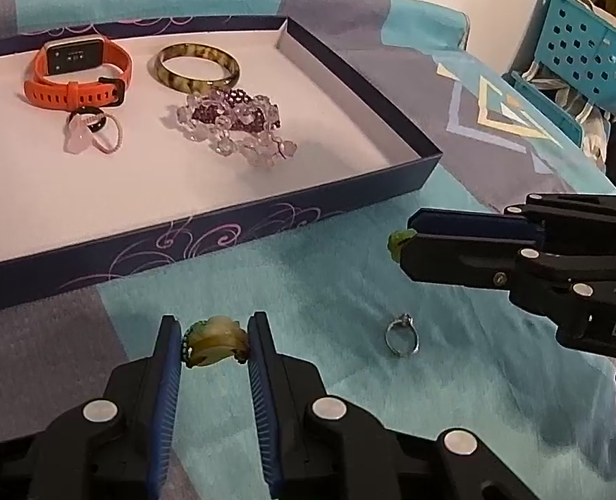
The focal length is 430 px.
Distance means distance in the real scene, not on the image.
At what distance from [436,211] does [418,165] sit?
3.12 inches

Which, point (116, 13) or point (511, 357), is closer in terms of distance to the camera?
point (511, 357)

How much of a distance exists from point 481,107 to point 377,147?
19.8 centimetres

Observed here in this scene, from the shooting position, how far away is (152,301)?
0.560 ft

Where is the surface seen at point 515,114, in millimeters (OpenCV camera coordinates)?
(249, -147, 446)

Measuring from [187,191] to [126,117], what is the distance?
2.68 inches

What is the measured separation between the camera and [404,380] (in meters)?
0.188

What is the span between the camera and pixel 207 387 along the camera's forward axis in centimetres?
15.6

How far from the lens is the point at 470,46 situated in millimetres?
681

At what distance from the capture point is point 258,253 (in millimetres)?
205

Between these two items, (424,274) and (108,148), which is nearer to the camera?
(424,274)

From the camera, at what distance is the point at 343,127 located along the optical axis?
0.299m

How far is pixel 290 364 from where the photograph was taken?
9.8 cm

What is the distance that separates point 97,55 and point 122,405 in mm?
254

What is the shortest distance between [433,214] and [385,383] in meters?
0.075

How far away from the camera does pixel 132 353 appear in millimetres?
153

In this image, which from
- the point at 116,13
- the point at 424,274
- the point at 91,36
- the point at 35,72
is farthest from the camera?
the point at 116,13

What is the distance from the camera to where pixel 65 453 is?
0.198ft

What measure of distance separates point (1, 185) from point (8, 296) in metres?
0.071

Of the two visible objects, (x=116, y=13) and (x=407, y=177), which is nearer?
(x=407, y=177)

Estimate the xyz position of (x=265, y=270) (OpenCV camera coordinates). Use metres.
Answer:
(-0.020, 0.009, 0.201)

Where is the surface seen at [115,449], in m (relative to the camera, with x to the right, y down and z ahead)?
(-0.033, 0.038, 0.068)

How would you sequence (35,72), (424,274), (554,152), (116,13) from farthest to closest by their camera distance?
1. (554,152)
2. (116,13)
3. (35,72)
4. (424,274)
